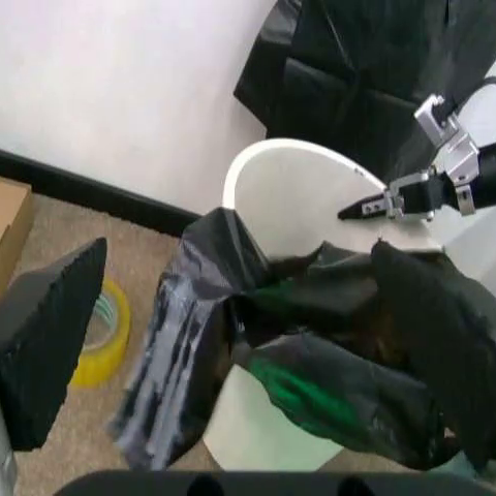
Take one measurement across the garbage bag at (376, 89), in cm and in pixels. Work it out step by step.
Physical size ≈ 31.6 cm
Endpoints: (236, 89), (469, 89)
Size in pixels = 469 − 236 = 233 px
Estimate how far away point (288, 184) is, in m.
0.40
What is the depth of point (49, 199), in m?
0.55
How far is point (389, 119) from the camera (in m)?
0.45
